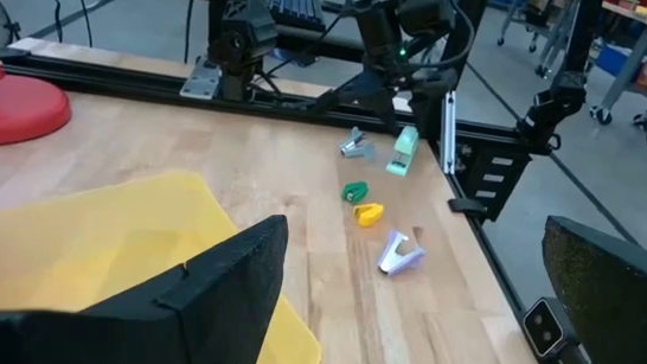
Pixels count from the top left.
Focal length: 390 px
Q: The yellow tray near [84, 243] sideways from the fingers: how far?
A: Left by 0.292 m
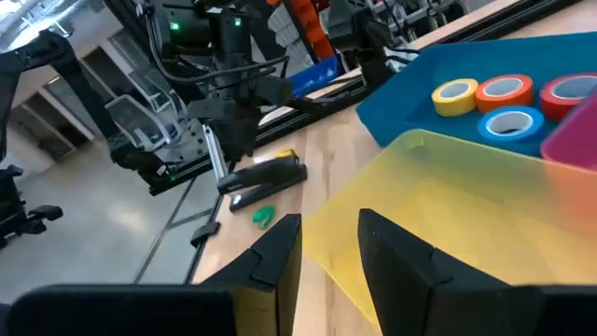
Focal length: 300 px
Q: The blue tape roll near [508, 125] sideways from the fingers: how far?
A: Right by 0.229 m
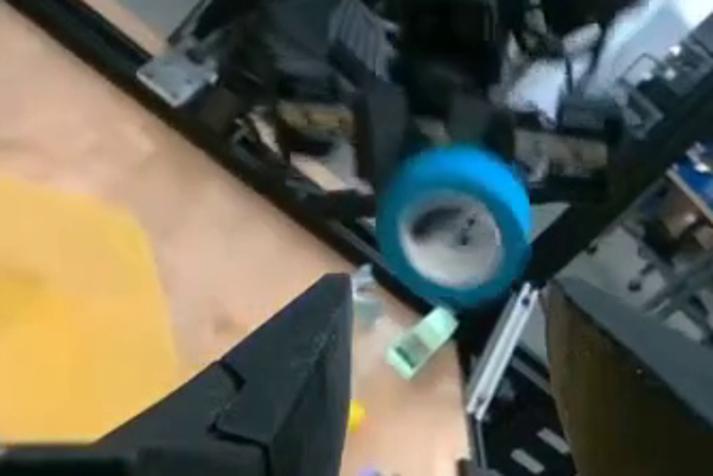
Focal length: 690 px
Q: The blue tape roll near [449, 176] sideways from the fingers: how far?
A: Right by 0.016 m
